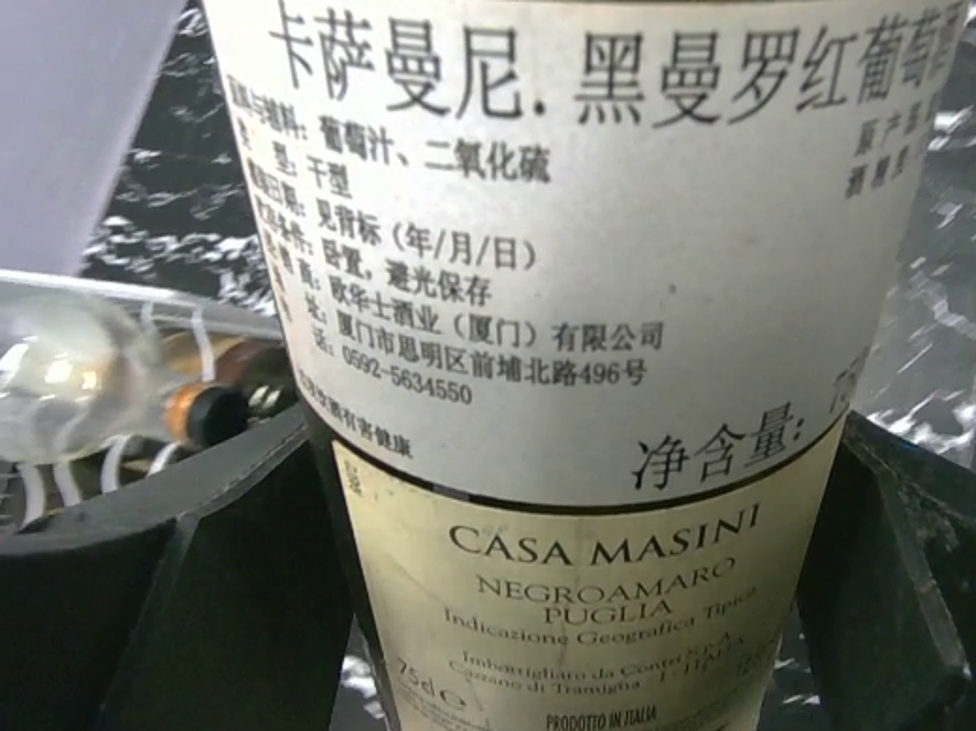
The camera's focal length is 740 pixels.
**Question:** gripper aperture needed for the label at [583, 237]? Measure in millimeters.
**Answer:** about 59 mm

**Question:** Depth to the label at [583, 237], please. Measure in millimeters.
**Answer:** about 53 mm

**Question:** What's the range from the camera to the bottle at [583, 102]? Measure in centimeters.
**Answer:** about 4.8 cm

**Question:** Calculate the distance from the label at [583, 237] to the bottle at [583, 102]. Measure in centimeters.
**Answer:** about 1.0 cm

